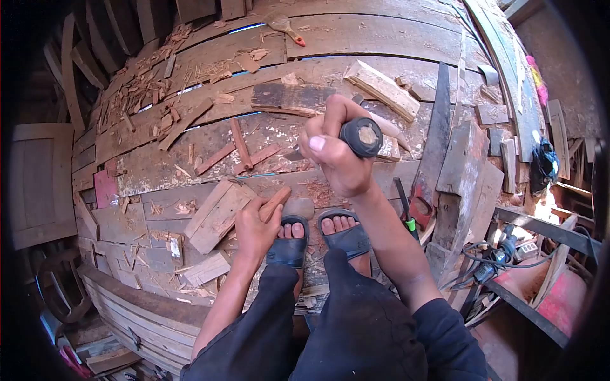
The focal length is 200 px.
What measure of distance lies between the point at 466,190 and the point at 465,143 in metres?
0.130

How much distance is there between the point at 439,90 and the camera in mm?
458

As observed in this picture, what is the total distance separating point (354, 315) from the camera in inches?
6.15

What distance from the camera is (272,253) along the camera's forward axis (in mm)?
495

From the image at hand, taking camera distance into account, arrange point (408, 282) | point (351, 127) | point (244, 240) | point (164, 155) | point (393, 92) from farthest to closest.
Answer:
point (164, 155)
point (393, 92)
point (244, 240)
point (408, 282)
point (351, 127)

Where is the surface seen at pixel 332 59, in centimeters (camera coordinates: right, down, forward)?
(6.8, -37.5, 47.3)

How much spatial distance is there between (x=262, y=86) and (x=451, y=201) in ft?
1.977

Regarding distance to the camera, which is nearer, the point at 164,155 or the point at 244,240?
the point at 244,240

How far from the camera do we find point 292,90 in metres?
0.459

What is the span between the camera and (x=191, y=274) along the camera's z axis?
537 millimetres

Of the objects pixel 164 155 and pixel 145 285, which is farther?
pixel 145 285

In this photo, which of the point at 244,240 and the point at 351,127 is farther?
the point at 244,240

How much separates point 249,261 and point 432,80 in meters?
0.712

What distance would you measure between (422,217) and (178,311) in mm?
914

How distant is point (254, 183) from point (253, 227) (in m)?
0.187

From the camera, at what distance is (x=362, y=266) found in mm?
467

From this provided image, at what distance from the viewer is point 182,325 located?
1.501 ft

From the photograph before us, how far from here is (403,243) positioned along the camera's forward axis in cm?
27.4

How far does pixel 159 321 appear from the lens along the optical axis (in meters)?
0.462

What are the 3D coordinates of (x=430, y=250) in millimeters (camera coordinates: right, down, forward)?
(364, 185, 484)

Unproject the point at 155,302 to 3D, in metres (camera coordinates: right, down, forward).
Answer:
(-0.645, 0.476, 0.521)

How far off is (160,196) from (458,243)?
95.0 centimetres

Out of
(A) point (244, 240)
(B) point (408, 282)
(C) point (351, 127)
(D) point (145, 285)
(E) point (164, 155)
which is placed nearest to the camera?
(C) point (351, 127)
